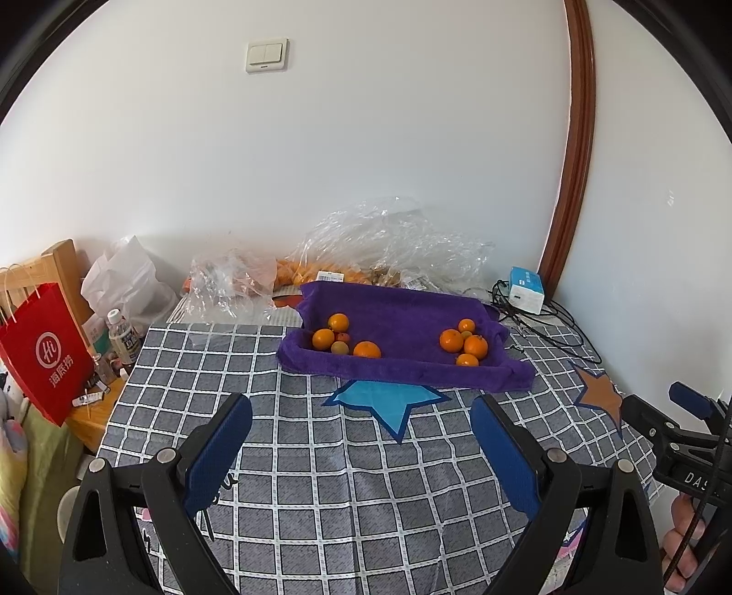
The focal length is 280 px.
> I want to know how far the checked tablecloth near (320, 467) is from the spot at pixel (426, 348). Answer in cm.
I get 25.8 centimetres.
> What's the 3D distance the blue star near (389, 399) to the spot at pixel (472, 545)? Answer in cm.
Roughly 22.1 centimetres in a straight line.
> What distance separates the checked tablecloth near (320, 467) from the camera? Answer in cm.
Its depth is about 27.4 centimetres.
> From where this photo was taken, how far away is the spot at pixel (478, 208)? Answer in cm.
61.9 centimetres, roughly.
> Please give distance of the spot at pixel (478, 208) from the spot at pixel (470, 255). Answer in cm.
Looks like 15.4 centimetres.
